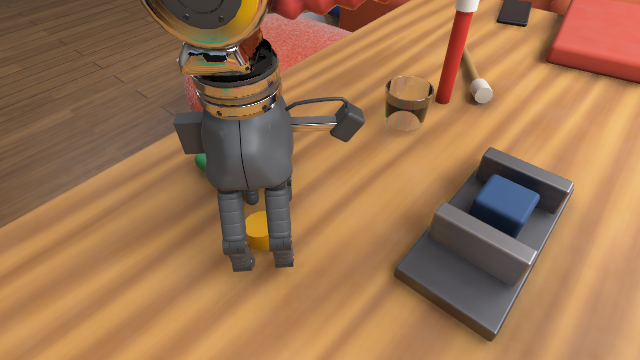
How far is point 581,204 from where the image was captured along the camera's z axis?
1.384 ft

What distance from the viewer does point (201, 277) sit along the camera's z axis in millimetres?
366

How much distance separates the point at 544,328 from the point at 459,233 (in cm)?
10.8

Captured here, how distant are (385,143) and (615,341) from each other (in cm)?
31.4

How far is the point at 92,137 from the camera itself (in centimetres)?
178.6

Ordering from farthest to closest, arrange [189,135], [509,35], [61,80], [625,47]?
1. [61,80]
2. [509,35]
3. [625,47]
4. [189,135]

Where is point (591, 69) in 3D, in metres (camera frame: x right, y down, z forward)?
(0.455, -0.185, 0.615)

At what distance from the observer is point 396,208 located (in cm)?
42.3

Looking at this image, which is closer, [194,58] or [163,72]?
[194,58]

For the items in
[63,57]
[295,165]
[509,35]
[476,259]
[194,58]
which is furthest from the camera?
[63,57]

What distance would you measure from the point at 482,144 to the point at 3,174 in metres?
1.963

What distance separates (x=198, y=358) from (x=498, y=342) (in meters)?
0.257

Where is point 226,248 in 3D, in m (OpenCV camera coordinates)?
(-0.074, 0.055, 0.292)

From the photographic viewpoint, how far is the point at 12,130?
6.034ft

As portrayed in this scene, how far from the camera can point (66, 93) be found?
2.072m

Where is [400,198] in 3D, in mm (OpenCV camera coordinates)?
(95, 22, 434)

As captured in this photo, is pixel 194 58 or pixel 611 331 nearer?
pixel 194 58

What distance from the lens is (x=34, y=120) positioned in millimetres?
1895

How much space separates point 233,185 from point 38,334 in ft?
0.789

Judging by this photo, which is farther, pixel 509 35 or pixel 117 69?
pixel 117 69

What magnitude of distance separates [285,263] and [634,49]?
684 millimetres

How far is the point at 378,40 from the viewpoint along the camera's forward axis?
2.382 feet

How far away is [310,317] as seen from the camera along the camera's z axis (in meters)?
0.335
